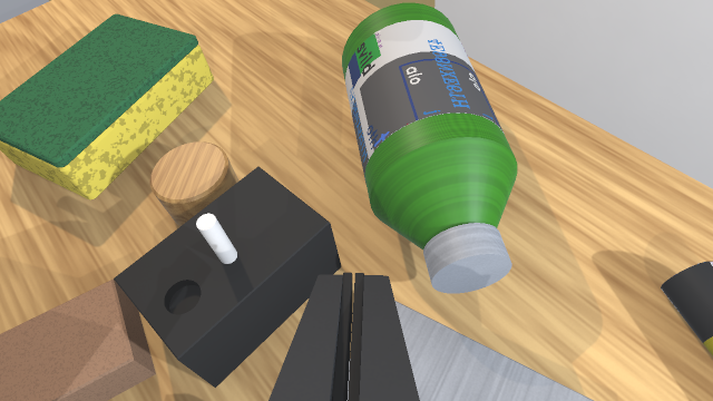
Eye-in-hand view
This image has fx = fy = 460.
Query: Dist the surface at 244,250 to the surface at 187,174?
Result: 2.5in
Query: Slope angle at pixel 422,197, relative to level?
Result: 49 degrees
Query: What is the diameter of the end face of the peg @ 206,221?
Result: 0.3in
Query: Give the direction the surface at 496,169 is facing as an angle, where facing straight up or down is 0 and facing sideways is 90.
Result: 53 degrees
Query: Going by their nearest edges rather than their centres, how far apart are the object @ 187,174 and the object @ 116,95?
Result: 1.5in
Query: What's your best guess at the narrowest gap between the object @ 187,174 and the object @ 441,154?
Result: 2.5in
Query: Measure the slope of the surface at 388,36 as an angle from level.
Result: 17 degrees
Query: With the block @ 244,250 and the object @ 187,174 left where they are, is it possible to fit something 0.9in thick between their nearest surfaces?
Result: nope
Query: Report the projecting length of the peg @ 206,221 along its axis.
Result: 1.0in
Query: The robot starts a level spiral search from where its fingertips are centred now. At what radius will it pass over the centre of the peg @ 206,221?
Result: 2.5in
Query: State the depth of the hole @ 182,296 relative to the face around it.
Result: 0.2in
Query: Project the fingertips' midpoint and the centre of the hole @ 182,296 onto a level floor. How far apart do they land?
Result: 2.8in
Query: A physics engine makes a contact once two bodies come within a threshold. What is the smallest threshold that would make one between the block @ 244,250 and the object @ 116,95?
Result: 3.3in
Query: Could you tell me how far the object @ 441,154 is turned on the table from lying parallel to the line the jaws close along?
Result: 80 degrees
